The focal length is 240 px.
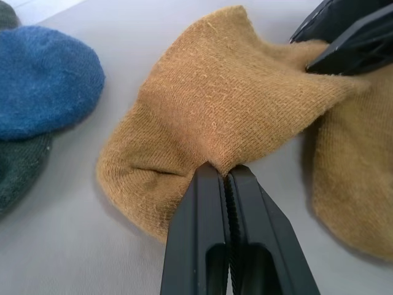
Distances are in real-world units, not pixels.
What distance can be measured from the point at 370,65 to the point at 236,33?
0.065m

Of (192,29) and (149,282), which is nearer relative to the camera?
(149,282)

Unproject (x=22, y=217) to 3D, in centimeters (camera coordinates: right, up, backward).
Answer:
(-7.3, -2.9, -10.2)

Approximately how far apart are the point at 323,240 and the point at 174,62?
0.321 feet

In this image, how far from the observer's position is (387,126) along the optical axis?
11.3 centimetres

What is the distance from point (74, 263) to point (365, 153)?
0.424 feet

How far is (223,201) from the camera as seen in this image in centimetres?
7.0

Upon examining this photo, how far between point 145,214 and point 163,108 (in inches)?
1.82

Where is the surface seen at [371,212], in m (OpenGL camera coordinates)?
(0.069, -0.025, -0.093)

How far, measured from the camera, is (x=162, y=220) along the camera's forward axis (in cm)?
9.0

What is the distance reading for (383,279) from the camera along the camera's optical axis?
8.6 centimetres

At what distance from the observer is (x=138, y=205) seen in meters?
0.092

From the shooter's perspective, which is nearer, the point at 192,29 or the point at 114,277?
the point at 114,277

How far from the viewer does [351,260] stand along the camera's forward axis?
89mm

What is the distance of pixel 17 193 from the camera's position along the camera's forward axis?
98 mm

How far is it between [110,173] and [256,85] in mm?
69

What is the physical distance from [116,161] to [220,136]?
45 millimetres

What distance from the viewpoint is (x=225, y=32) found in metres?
0.115

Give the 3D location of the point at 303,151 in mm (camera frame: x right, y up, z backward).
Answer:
(49, -1, -110)

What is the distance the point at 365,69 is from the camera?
0.115m
